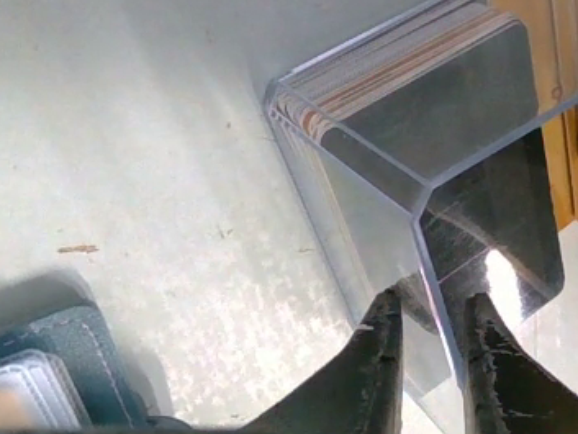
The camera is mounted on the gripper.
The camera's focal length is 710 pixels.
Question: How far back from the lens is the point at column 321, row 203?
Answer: I'd say 17.0cm.

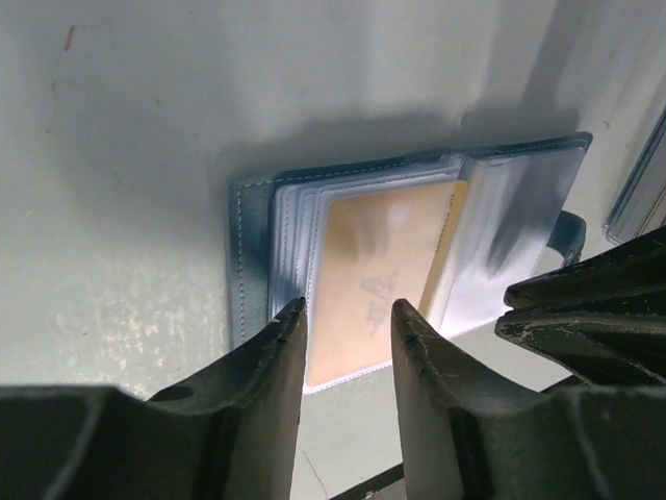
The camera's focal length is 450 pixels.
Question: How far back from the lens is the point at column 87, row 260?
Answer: I'd say 12.0cm.

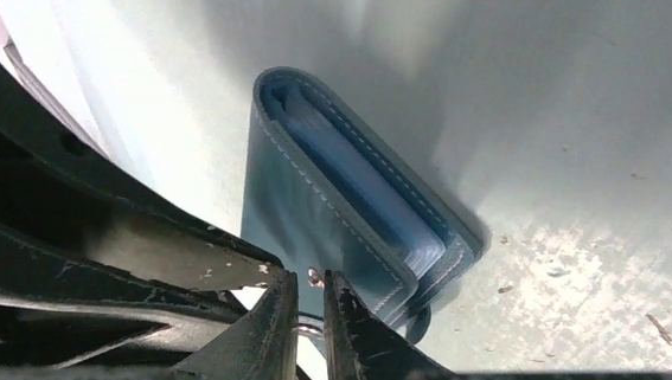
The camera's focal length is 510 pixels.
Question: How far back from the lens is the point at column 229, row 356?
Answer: I'd say 8.1cm.

